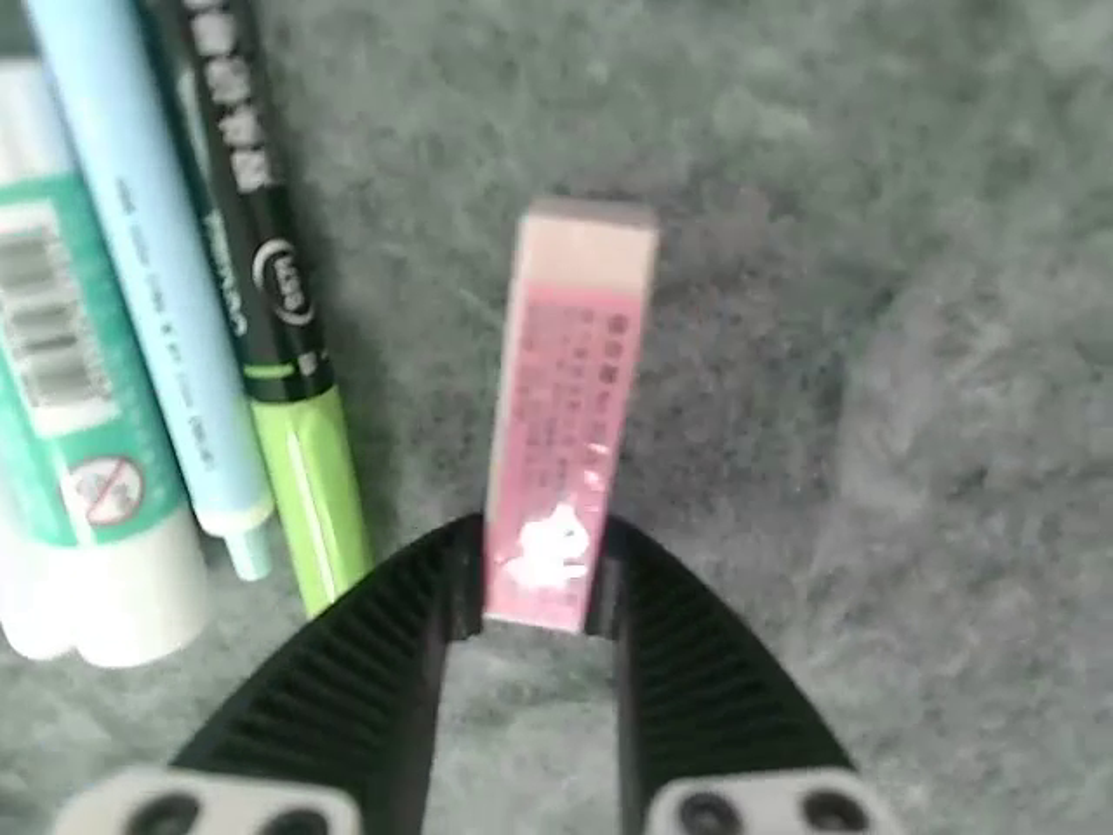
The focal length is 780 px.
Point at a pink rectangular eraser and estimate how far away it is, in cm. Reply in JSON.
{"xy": [574, 385], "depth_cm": 10.6}
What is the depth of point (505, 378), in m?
0.111
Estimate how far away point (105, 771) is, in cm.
15.6
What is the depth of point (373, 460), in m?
0.125
